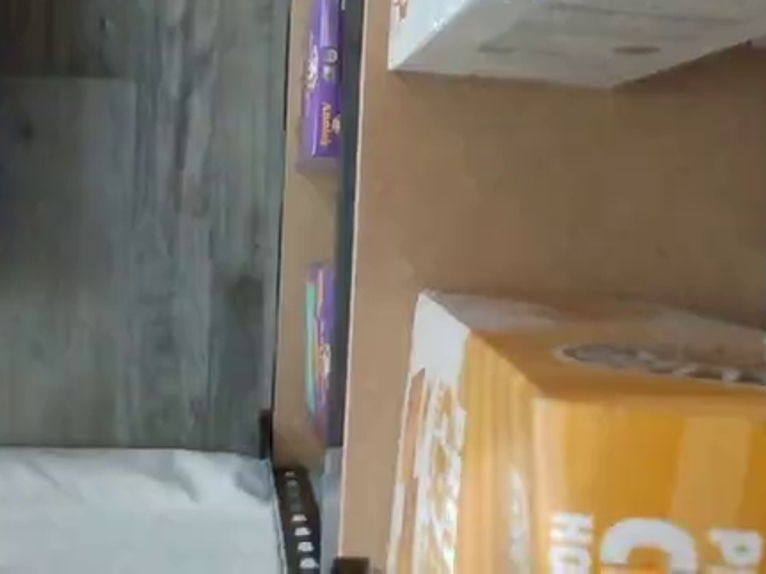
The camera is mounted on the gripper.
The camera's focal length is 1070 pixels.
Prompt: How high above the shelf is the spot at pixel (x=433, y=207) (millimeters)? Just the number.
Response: 0

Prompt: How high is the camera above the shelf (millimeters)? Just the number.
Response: 331

